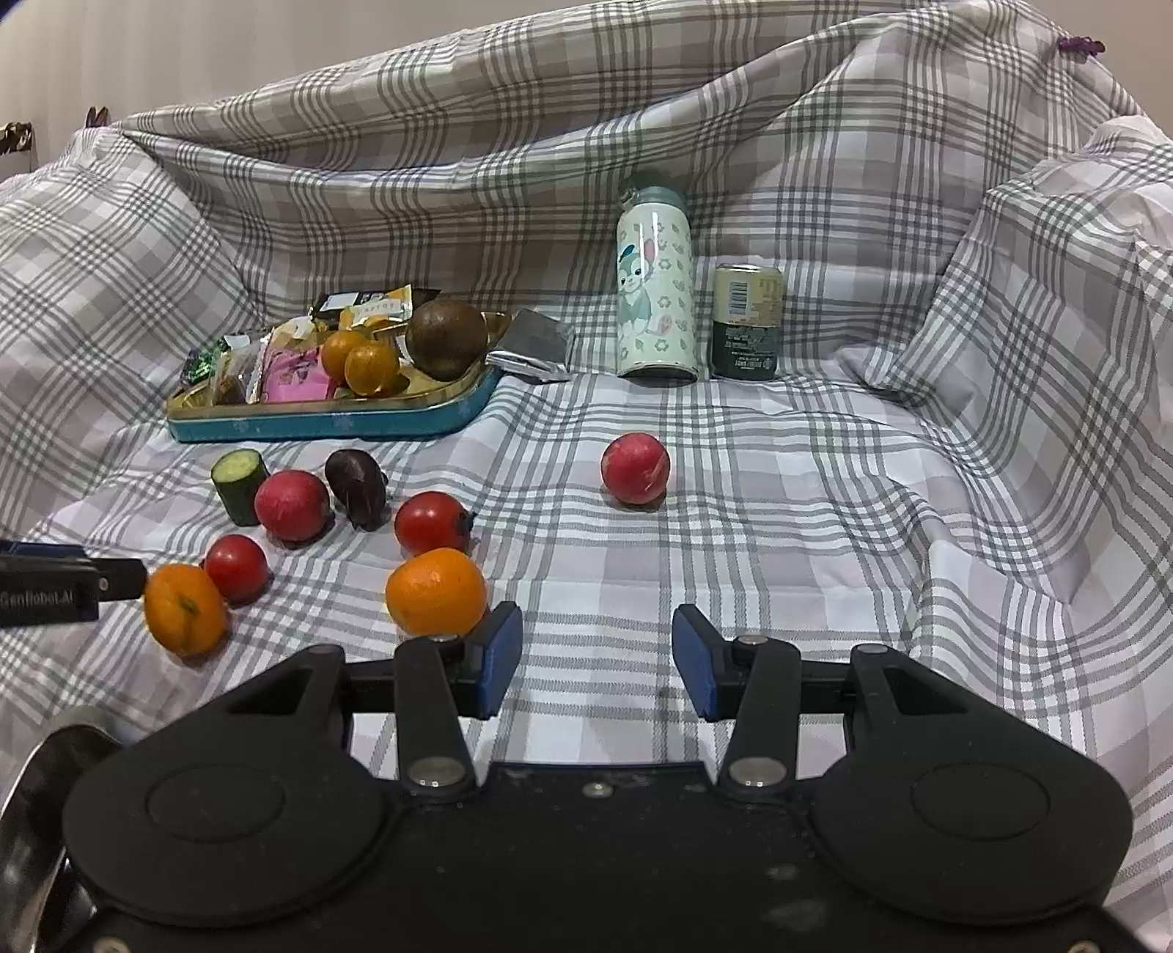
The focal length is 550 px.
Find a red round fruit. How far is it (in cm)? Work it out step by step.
Position in the image: (637, 465)
Endpoints: (635, 432), (635, 504)
Size in pixels = 504 − 432 = 72 px
Physical size ≈ 3.7 cm
Depth = focal length × physical size / size in pixels = 550 × 3.7 / 72 = 28.3 cm
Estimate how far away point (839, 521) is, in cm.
27.0
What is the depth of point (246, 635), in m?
0.208
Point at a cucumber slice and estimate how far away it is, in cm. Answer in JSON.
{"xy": [238, 474], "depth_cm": 26.3}
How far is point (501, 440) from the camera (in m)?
0.334
